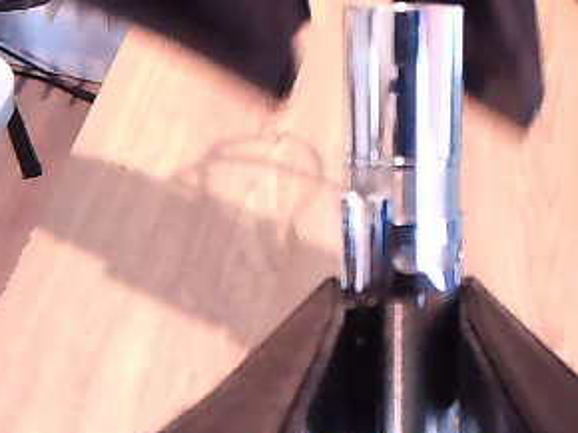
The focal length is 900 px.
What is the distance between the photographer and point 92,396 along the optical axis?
1.459ft

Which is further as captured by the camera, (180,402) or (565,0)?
(565,0)

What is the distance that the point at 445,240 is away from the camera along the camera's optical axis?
0.123 m

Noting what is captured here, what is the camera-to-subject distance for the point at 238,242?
50.3 centimetres

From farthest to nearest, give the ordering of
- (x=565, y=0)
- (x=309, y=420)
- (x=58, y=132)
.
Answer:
(x=58, y=132) > (x=565, y=0) > (x=309, y=420)

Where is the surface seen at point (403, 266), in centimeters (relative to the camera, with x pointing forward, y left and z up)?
(12.2, -1.5, -0.7)

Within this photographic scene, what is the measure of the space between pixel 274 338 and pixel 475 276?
0.411 meters

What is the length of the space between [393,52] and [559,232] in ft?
1.454

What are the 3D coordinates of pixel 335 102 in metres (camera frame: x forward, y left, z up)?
(0.572, -0.029, 0.072)

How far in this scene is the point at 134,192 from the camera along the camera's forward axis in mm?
514

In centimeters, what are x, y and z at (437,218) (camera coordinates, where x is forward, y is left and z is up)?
(12.2, -2.0, 0.0)

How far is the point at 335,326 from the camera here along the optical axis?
0.116m

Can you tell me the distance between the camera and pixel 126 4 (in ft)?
0.633

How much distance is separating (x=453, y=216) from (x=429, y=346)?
0.018m

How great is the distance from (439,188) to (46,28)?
1.477 meters

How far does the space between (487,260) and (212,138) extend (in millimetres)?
176

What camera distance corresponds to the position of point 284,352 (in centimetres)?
10.9

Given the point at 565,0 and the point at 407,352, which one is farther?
the point at 565,0

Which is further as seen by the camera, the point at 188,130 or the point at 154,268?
the point at 188,130

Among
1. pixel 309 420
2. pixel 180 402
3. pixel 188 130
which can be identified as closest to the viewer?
pixel 309 420

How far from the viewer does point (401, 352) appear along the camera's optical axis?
0.401ft

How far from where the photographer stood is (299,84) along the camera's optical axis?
1.896 feet
